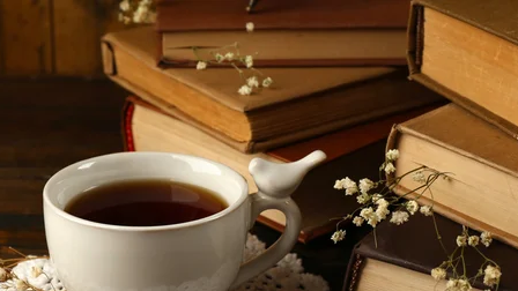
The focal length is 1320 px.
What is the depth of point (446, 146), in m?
0.625
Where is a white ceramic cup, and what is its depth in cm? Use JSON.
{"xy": [164, 253], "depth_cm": 58.4}
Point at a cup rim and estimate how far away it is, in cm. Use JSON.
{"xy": [146, 228], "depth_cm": 57.7}
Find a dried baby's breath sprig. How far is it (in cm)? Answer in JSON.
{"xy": [408, 207], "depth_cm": 62.2}
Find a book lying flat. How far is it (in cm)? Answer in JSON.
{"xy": [265, 107], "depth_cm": 70.5}
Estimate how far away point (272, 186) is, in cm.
63.2
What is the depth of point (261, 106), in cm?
70.1
